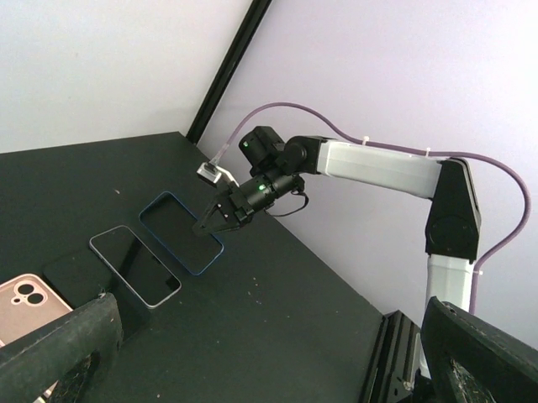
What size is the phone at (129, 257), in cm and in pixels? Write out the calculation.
Physical size ≈ 14.8 cm
Opposite edges: (104, 232), (168, 298)
Size in the image = √((168 − 104)² + (298 − 232)²) = 92 px
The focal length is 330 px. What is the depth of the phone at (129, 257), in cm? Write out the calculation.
Depth = focal length × physical size ÷ size in the image = 330 × 14.8 ÷ 92 = 53.1 cm
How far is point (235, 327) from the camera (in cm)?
53.6
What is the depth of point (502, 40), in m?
0.592
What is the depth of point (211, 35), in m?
0.732
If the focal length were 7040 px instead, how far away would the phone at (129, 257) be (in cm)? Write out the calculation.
Depth = focal length × physical size ÷ size in the image = 7040 × 14.8 ÷ 92 = 1132.5 cm
